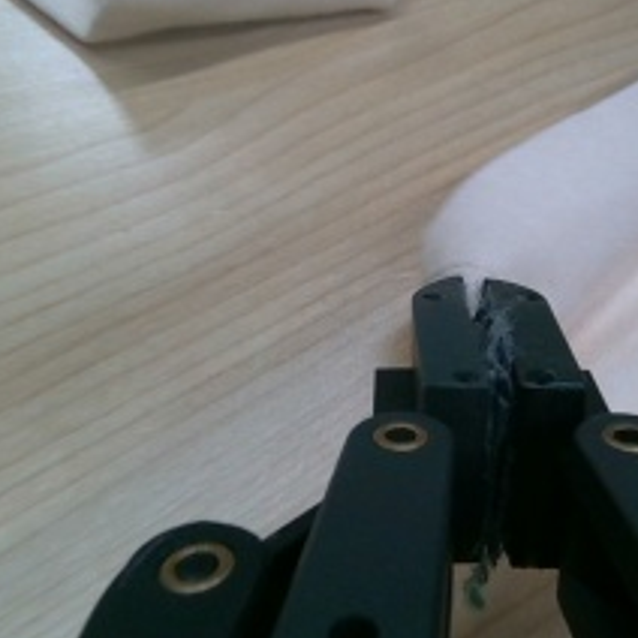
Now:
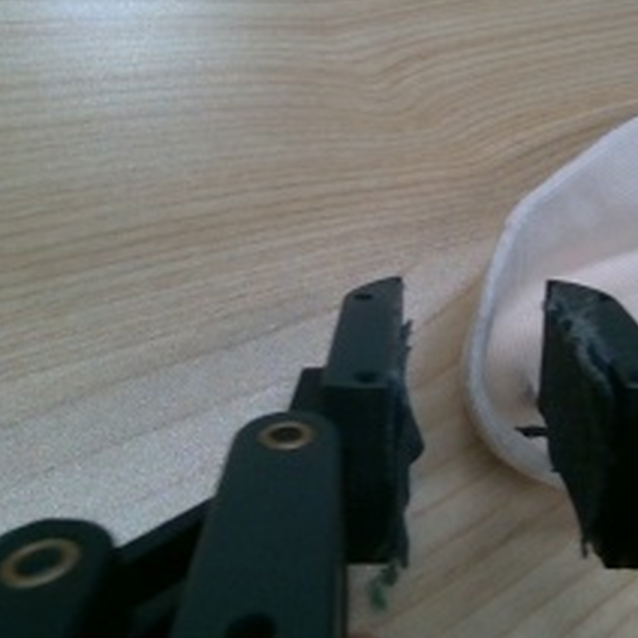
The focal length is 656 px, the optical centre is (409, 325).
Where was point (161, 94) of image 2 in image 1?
out of view
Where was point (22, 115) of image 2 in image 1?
out of view
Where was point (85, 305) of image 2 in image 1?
out of view
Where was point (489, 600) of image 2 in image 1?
[237, 295]
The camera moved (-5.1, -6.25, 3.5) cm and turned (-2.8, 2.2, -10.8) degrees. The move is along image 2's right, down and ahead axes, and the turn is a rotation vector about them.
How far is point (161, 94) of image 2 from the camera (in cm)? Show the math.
In image 1: out of view, so can't triangulate
Estimated depth ~ 12.6 cm
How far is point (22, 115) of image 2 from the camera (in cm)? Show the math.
In image 1: out of view, so can't triangulate
Estimated depth ~ 11.5 cm
